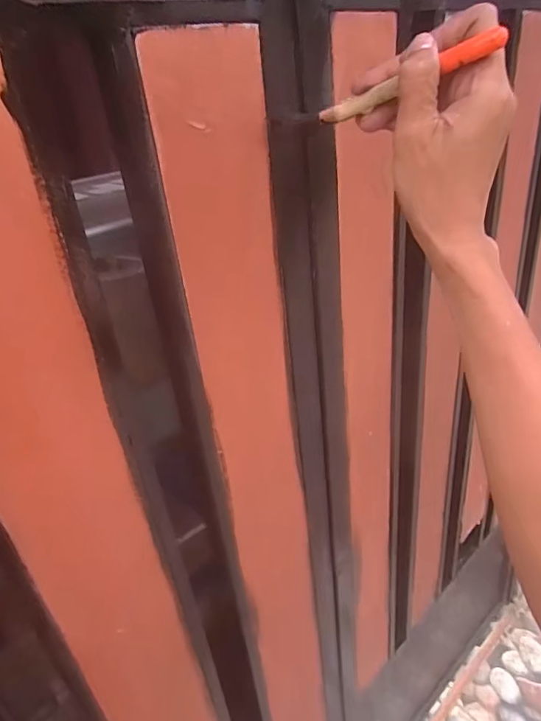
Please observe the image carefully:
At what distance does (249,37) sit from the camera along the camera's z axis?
1.102 ft

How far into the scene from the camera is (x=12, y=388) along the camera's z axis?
12.09 inches

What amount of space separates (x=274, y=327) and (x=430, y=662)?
1182 mm

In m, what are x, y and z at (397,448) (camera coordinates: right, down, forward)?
(0.177, 0.123, 0.676)

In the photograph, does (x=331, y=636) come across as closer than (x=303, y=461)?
No

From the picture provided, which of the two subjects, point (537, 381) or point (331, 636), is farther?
point (331, 636)

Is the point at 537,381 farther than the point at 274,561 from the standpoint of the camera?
No

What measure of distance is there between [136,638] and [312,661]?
350mm

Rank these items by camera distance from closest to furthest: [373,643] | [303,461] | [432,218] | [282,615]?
[432,218]
[303,461]
[282,615]
[373,643]

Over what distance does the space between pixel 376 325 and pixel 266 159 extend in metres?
0.240

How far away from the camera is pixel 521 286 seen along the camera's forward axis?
0.820 metres

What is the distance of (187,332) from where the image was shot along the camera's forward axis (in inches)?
14.88

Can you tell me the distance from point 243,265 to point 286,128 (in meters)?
0.110

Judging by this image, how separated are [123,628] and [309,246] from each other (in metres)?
0.389

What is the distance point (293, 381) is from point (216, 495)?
0.434ft

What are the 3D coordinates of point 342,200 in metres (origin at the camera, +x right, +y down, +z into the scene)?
(0.066, -0.147, 0.446)

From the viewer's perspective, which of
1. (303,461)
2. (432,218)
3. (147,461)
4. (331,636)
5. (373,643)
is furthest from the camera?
(373,643)

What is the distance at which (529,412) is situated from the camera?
0.281 meters

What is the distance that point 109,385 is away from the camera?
1.154 feet

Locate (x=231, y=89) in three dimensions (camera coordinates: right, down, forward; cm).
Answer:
(-2.8, -18.9, 33.9)

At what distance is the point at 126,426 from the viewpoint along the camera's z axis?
1.217 ft

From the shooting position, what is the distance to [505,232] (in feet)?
2.313

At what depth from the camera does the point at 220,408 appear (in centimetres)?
42.9
